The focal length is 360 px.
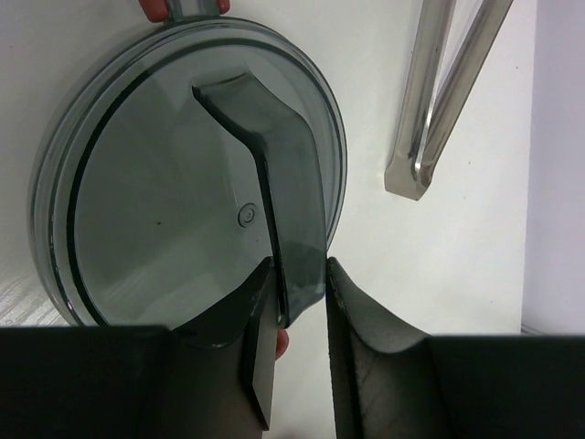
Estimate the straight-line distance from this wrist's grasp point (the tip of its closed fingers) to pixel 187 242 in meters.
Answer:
0.051

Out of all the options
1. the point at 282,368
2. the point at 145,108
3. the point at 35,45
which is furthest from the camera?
the point at 282,368

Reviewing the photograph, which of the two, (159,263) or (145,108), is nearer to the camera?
(145,108)

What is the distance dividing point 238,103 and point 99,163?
0.173ft

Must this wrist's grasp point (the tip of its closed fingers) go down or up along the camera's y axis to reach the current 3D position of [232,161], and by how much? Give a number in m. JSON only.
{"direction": "up", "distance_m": 0.045}

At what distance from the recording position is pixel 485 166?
0.376m

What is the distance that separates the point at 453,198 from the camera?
34.1 cm

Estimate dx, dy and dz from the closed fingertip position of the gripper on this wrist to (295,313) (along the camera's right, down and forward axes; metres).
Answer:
(-0.002, 0.018, -0.007)

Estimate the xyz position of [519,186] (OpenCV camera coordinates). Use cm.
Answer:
(30.0, -4.6, 47.7)

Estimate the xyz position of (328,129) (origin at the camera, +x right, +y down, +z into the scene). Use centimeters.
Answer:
(1.7, -4.8, 19.0)

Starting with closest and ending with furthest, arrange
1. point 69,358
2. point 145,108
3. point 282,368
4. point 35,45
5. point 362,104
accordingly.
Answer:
point 69,358, point 35,45, point 145,108, point 362,104, point 282,368

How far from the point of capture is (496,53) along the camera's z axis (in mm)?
318

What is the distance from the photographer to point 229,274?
0.179m

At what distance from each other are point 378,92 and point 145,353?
0.701 ft

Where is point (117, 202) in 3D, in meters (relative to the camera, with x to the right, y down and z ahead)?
(-0.066, -0.006, 0.130)

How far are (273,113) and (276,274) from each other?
0.058m

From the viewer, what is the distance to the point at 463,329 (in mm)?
488

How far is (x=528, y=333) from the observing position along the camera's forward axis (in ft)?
2.670

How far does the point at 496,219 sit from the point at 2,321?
1.590 ft

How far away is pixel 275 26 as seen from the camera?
0.515 ft

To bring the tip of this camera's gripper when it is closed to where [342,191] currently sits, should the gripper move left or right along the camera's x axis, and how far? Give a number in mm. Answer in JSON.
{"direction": "right", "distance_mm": 26}

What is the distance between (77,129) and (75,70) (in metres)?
0.018

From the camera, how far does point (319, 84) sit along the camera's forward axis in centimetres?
17.6

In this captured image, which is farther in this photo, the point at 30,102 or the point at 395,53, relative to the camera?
the point at 395,53

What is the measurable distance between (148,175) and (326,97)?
0.097 metres

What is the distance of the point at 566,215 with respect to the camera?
0.527 m
